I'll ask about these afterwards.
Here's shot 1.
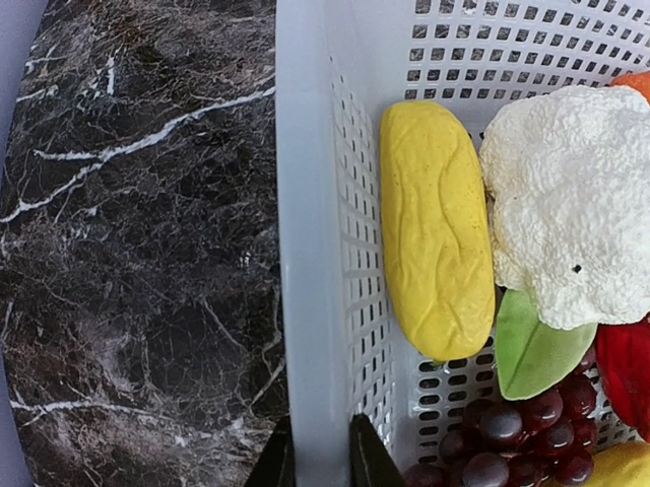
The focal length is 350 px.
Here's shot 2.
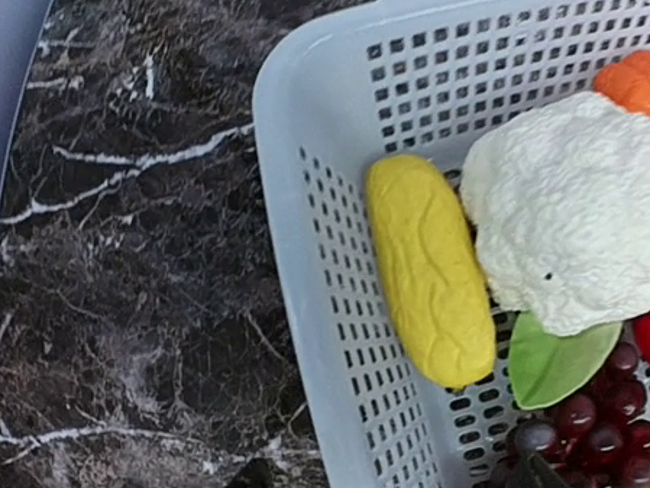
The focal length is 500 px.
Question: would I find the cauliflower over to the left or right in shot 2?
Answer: right

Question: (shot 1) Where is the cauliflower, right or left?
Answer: right

